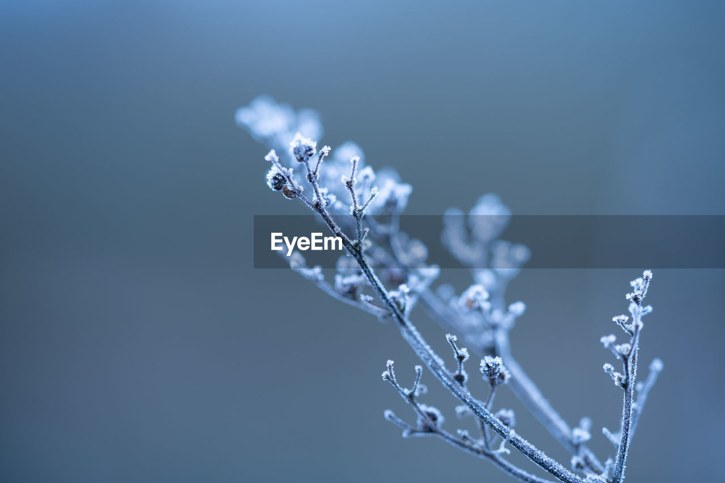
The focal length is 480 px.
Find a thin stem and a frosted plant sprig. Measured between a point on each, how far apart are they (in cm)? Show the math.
Thin stem: at (628, 400), depth ~ 8.6 cm
Frosted plant sprig: at (629, 372), depth ~ 8.6 cm
Gap across the image ~ 0.5 cm
Depth gap = 8.6 - 8.6 = 0.0 cm
Distance = sqrt(gap across the image**2 + depth gap**2) = sqrt(0.5**2 + 0.0**2) = 0.5 cm
